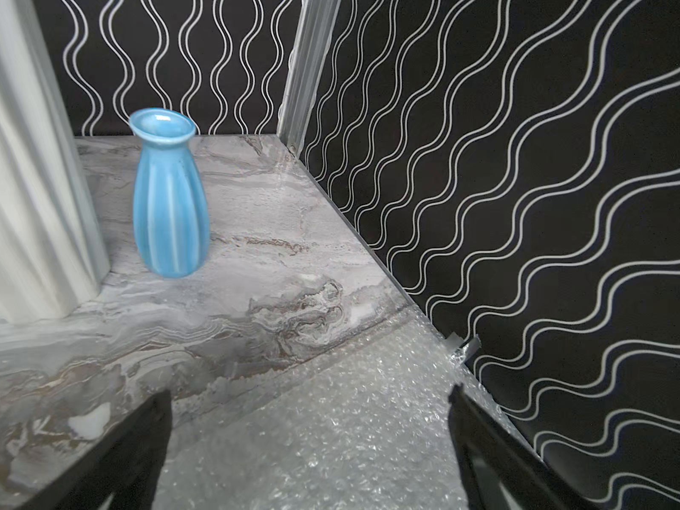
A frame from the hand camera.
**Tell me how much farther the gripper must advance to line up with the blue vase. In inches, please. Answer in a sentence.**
I'd say 5.1 in.

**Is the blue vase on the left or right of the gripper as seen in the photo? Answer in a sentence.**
That's left.

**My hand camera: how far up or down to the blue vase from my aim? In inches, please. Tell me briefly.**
1.1 in up relative to the gripper axis.

